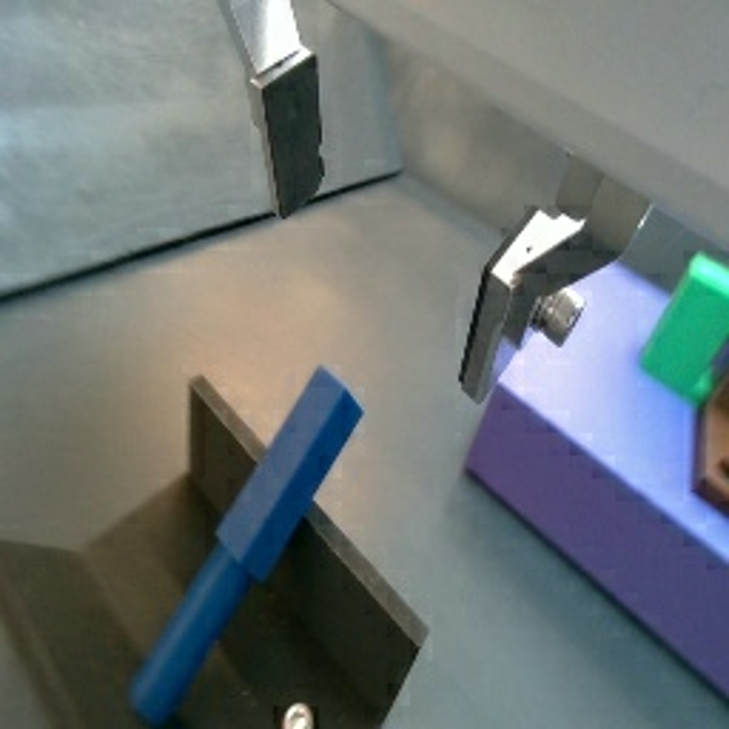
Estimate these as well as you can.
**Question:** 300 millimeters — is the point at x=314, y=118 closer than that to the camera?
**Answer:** yes

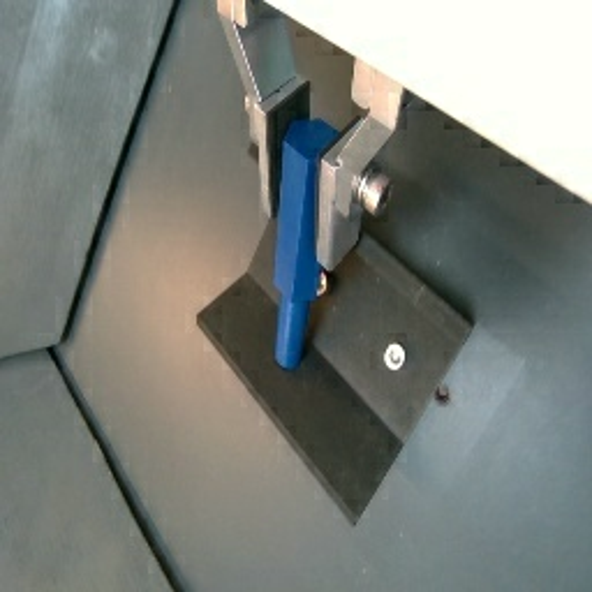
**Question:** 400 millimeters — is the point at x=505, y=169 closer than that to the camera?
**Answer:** yes

